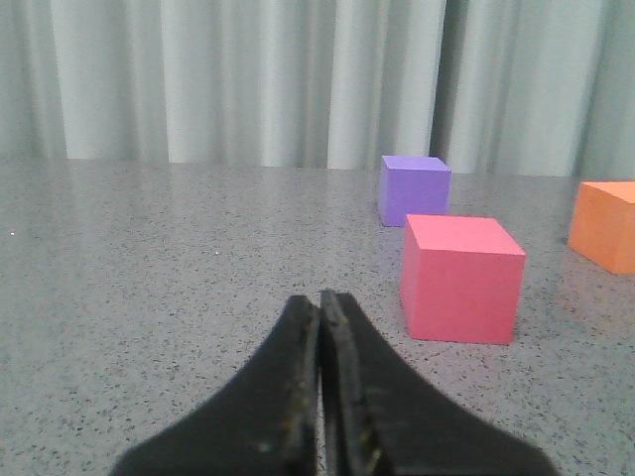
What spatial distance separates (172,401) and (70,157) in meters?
0.566

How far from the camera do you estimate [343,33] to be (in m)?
0.649

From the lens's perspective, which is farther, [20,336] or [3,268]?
[3,268]

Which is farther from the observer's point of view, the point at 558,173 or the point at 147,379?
the point at 558,173

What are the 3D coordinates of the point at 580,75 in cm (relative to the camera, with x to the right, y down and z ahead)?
(35.7, -19.1, 66.7)

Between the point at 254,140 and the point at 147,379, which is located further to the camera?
the point at 254,140

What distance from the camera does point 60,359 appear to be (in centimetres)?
26.9

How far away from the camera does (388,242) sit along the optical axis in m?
0.448

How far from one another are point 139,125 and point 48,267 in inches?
15.42

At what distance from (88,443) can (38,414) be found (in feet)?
0.116

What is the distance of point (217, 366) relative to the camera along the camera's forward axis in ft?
0.877

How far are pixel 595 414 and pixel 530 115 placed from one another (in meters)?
0.549

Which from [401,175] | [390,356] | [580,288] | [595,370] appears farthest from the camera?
[401,175]

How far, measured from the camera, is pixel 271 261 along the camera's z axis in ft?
1.309

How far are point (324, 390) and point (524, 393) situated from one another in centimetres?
19.0

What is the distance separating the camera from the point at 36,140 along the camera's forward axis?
28.62 inches

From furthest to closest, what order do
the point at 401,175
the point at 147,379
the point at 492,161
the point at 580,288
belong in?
the point at 492,161 > the point at 401,175 > the point at 580,288 > the point at 147,379

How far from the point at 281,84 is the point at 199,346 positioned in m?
0.470

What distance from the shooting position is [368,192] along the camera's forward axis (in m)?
0.601

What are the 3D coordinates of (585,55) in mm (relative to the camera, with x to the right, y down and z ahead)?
(359, -216, 658)

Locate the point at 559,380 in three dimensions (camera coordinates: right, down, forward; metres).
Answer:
(0.132, 0.090, 0.268)

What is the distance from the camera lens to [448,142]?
718 millimetres

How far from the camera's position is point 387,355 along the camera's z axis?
88 millimetres
